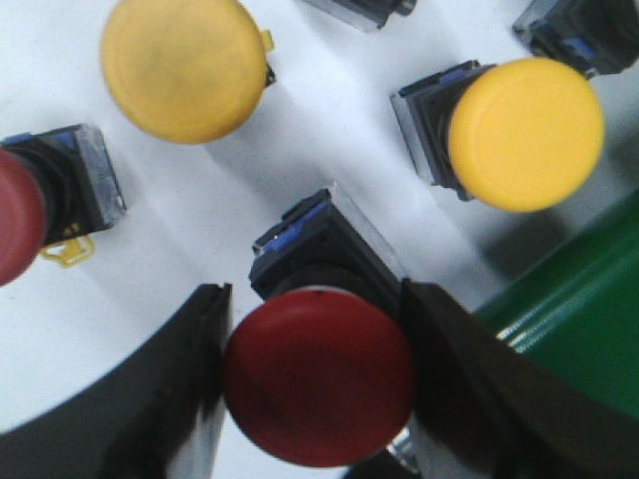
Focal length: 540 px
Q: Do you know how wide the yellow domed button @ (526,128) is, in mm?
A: 38
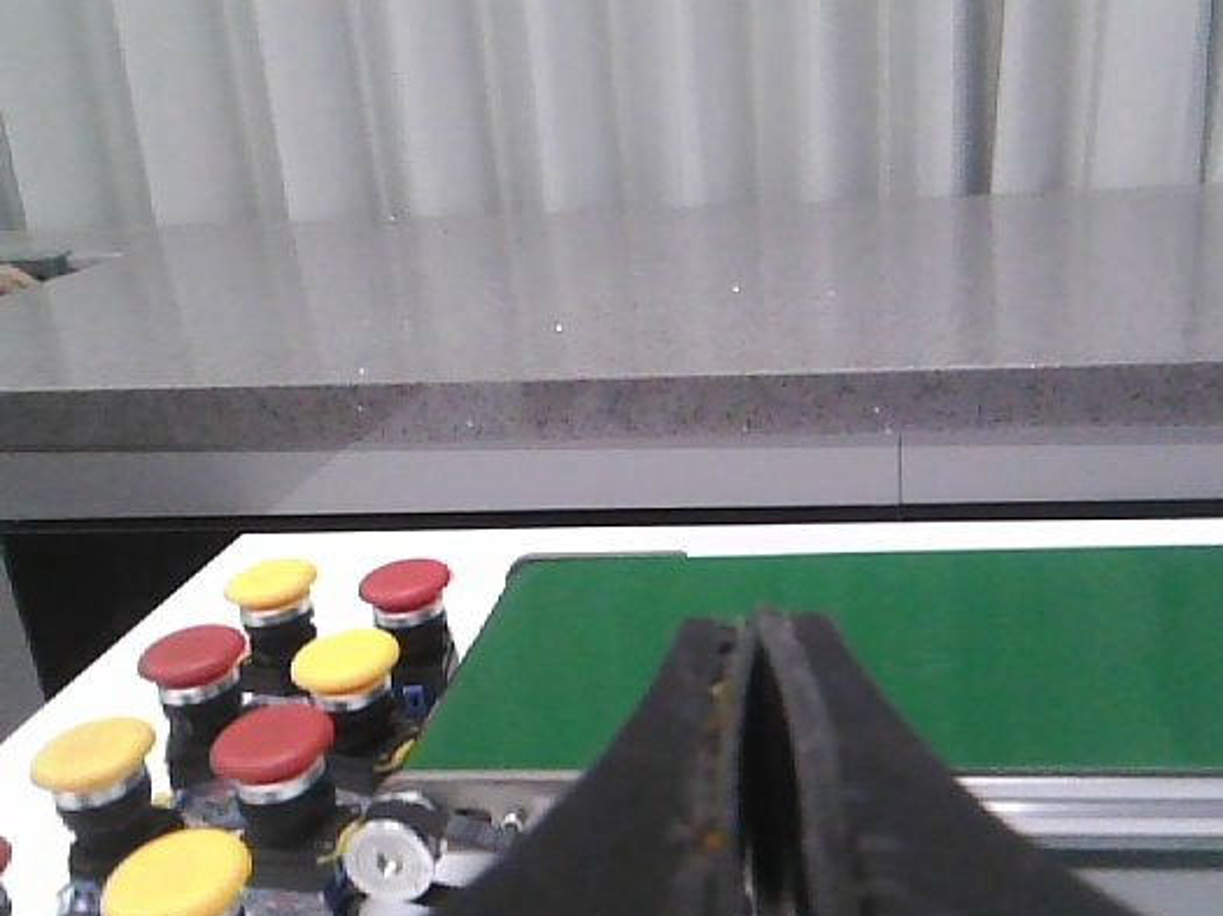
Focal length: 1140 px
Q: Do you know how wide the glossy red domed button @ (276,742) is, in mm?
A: 37
